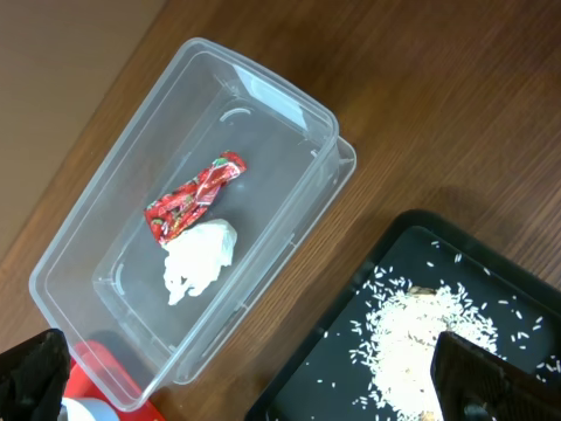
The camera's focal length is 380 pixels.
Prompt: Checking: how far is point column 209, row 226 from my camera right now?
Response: Roughly 403 mm.

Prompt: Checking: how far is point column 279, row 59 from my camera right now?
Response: Roughly 445 mm.

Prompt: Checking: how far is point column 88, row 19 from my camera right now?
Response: Roughly 433 mm.

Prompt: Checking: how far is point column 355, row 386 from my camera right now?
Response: Roughly 367 mm.

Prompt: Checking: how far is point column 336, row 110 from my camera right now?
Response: Roughly 413 mm.

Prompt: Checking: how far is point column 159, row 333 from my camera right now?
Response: Roughly 431 mm.

